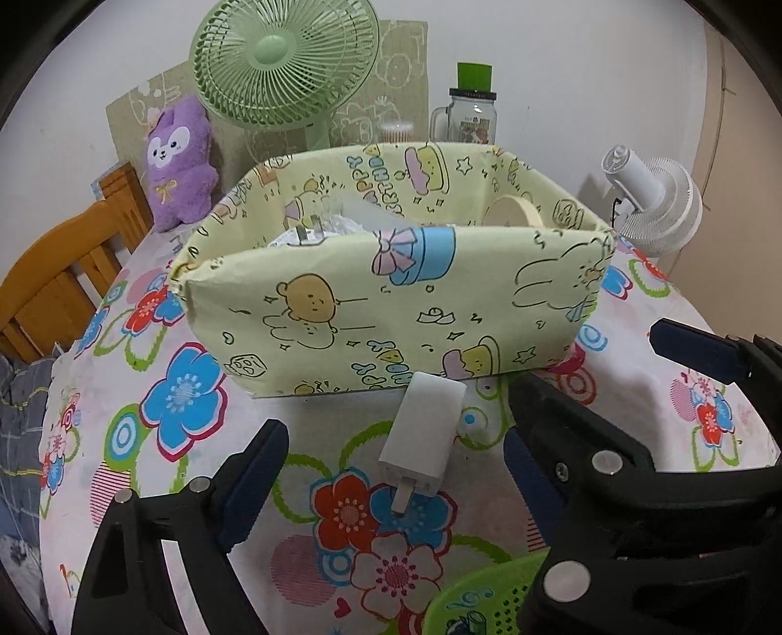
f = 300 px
Tell me if the white charger plug is wider than 0.01 m.
Answer: yes
Tell which is farther away: the purple plush toy or the white charger plug. Tell me briefly.
Answer: The purple plush toy, I'd say.
